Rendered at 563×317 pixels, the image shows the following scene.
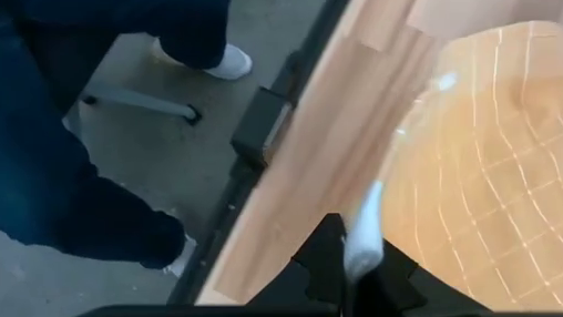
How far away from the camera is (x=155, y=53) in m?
1.16

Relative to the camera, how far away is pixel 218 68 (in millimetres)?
1066

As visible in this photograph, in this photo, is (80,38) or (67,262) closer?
(80,38)

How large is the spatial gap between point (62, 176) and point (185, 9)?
0.34 m

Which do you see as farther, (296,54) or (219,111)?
(219,111)

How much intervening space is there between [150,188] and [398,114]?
3.047 feet

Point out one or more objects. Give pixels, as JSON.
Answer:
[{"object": "towel", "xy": [530, 188]}]

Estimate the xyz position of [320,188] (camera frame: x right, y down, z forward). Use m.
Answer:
(0.032, 0.025, 0.286)

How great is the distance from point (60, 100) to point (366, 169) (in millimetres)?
617

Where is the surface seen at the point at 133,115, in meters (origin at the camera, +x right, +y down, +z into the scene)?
(-0.446, -0.129, 1.123)

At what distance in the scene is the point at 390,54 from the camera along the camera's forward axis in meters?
0.31

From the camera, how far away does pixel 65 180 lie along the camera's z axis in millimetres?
595

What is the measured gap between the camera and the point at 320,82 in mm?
304

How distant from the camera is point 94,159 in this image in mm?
1102

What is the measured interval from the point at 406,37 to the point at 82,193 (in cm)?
57.1

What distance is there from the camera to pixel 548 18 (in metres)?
0.31

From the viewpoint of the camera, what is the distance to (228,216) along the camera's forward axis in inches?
11.22

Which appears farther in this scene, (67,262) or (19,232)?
(67,262)
